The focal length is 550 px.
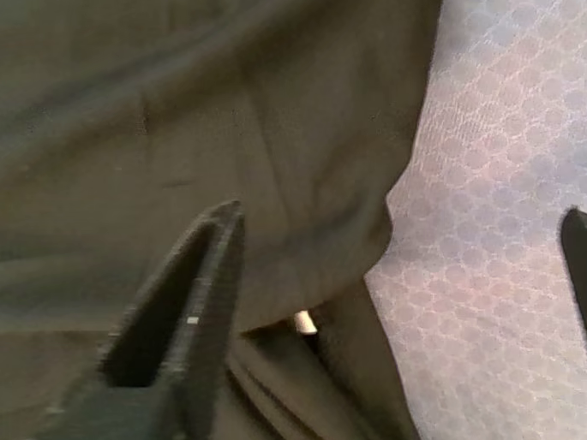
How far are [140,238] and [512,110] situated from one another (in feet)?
0.407

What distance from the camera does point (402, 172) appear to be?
0.171 meters

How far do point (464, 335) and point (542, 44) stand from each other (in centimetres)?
9.7

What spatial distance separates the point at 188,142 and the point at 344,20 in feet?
0.198

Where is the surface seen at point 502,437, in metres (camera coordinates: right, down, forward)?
(0.077, 0.080, 0.193)

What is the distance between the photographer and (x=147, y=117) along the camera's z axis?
177 mm

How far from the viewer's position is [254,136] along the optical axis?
0.557ft

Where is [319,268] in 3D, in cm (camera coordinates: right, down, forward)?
(0.8, 1.5, 16.9)

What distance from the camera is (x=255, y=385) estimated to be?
0.177m

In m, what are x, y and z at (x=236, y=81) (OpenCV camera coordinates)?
(-0.017, -0.042, 0.169)

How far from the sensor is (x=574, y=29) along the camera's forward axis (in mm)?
151

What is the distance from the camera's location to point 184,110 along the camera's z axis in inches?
6.84

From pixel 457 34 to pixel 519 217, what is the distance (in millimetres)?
60

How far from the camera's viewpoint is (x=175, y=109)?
0.572 ft

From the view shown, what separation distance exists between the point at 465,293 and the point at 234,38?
0.360ft

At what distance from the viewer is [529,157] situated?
16.3cm

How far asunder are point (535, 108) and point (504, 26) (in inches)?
1.01

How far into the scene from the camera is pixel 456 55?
0.160 m
